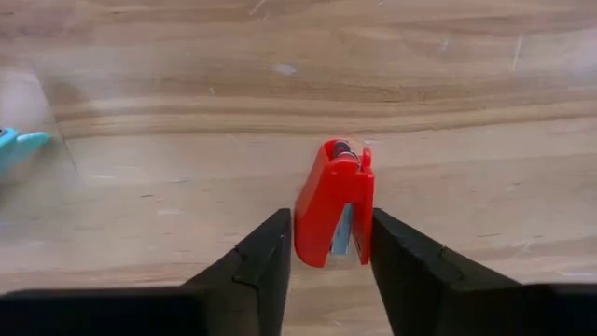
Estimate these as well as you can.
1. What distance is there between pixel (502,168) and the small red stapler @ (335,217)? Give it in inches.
It's about 2.4 in.
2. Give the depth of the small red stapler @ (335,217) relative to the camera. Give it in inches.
Maybe 3.9 in.
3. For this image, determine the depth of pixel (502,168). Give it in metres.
Close to 0.104 m.
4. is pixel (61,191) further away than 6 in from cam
no
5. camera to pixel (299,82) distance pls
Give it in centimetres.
Roughly 9.3 cm.
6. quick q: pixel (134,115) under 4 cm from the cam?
no
